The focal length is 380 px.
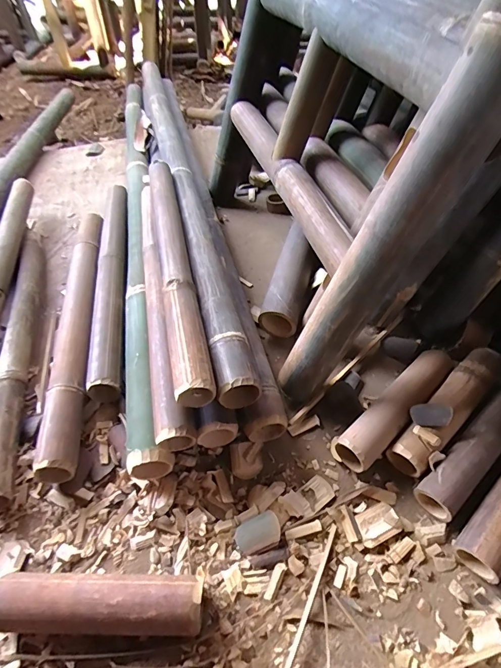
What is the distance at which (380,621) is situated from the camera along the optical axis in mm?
445

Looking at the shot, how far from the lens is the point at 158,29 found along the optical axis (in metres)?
1.99

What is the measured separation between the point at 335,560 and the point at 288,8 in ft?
2.77

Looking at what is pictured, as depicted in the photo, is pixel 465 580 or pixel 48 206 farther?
pixel 48 206

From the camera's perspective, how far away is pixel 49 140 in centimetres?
173.2

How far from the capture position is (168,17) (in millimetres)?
2060

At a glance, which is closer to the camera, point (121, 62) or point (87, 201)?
point (87, 201)

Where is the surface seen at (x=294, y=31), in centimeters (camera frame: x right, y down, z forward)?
(10.0, -68.7, 85.5)

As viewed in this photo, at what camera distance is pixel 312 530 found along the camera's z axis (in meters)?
0.51

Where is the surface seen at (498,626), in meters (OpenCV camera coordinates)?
(0.286, 0.337, 0.434)

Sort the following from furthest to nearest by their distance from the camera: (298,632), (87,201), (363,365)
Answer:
(87,201) → (363,365) → (298,632)

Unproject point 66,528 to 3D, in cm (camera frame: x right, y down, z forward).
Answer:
(-25.7, 27.1, 52.6)

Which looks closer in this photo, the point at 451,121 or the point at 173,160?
the point at 451,121

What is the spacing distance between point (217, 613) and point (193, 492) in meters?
0.15

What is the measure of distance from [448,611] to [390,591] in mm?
67

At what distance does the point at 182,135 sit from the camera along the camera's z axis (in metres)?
1.15

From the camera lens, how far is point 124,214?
93.6 cm

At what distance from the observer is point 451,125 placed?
343 millimetres

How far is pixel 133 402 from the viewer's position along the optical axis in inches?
22.48

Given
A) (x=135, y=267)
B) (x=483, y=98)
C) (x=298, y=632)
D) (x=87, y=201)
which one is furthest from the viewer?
(x=87, y=201)

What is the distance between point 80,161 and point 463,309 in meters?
1.22

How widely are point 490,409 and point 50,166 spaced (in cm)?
138.8

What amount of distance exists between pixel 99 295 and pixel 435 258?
2.009 feet
